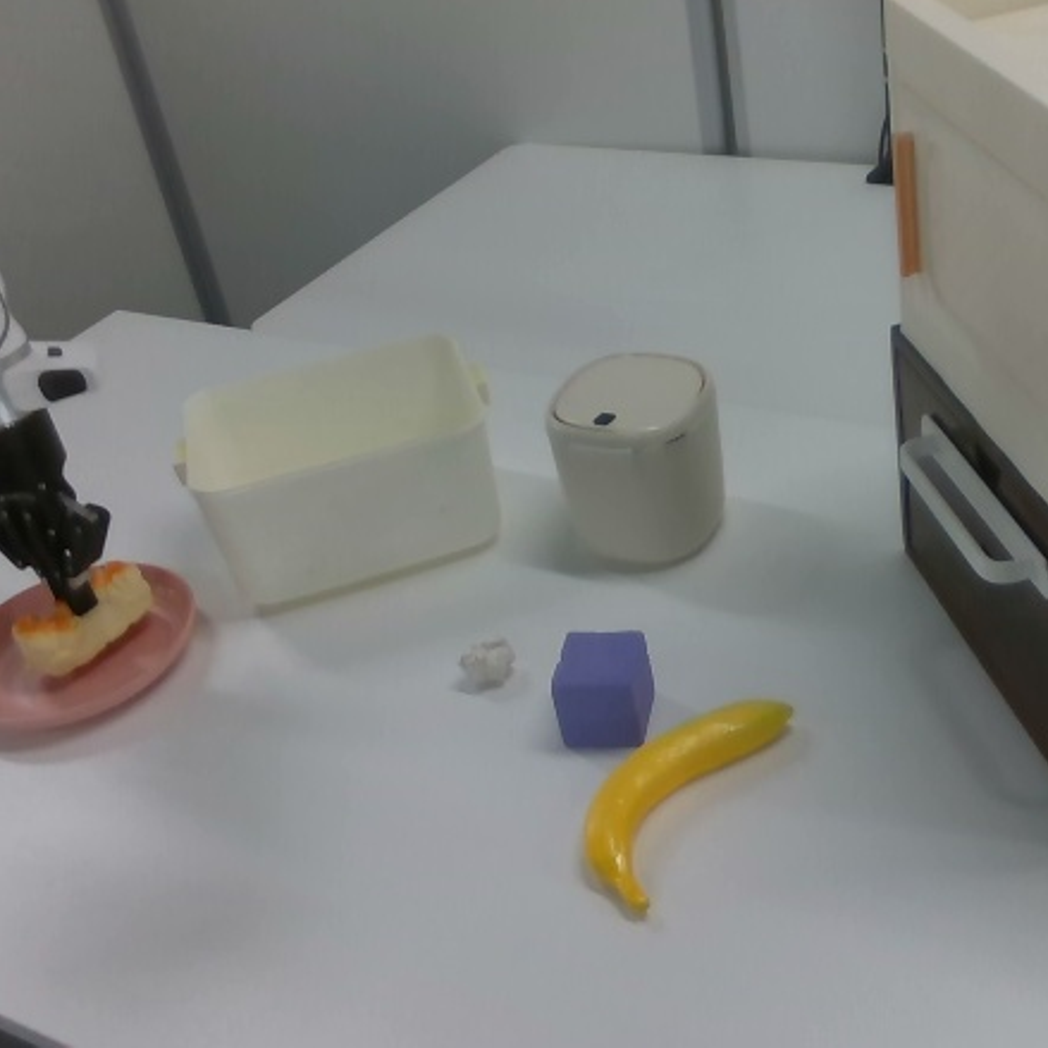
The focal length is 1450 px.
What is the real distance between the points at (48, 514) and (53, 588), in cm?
8.0
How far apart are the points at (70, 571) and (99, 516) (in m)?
0.066
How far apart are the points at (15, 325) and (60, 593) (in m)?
0.229
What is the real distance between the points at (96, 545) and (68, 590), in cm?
5.5
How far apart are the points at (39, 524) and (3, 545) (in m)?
0.066
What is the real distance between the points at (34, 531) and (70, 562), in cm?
3.6
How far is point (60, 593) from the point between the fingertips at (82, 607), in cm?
2.2
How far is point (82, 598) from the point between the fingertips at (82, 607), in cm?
2.3
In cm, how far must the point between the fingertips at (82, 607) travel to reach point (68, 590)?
2.9
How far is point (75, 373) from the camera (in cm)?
108.9
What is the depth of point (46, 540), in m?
1.136
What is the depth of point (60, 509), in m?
1.122
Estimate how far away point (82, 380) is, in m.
1.093
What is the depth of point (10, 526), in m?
1.144
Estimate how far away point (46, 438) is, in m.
1.112
